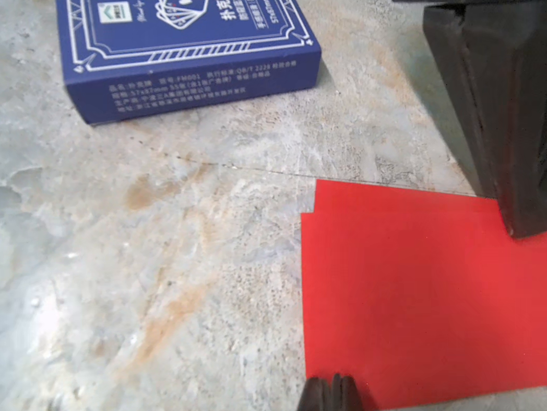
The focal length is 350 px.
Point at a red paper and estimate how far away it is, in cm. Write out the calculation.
Position in the image: (448, 310)
Edge pixels: (479, 198), (485, 393)
Size in the image = sqrt((485 - 479)^2 + (393 - 198)^2) = 195 px
Real size ≈ 6.5 cm
Distance from the camera = focal length * real size / size in the image = 350 * 6.5 / 195 = 11.7 cm
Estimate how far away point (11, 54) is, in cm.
13.9
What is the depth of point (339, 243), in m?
0.121
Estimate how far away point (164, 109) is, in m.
0.135
